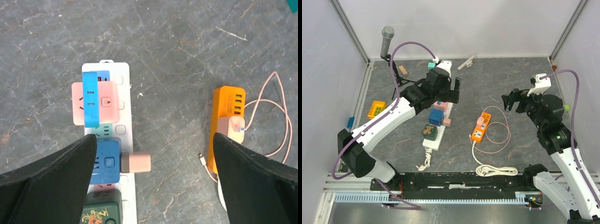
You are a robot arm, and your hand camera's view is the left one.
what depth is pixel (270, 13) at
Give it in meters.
0.406 m
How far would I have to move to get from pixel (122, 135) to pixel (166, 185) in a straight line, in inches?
5.1 in
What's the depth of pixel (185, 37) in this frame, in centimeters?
38.7 cm
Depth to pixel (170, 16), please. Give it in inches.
15.2 in
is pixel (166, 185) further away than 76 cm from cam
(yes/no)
no
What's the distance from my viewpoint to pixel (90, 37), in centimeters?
37.2 cm
